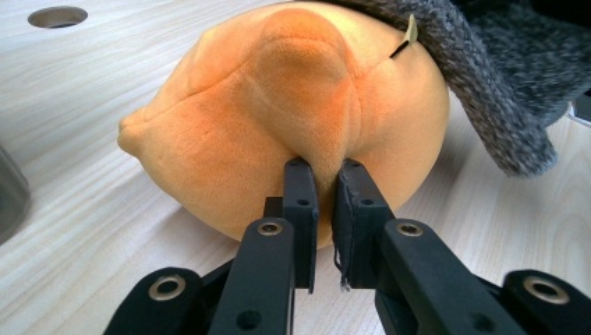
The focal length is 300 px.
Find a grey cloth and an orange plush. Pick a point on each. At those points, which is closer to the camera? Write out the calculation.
Grey cloth: at (512, 56), depth ≈ 13.6 cm
Orange plush: at (287, 87), depth ≈ 9.1 cm
Comparison: 9.1 < 13.6
Closer to the camera: orange plush
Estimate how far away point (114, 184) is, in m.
0.17
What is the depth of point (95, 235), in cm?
15.4
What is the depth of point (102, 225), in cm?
15.8
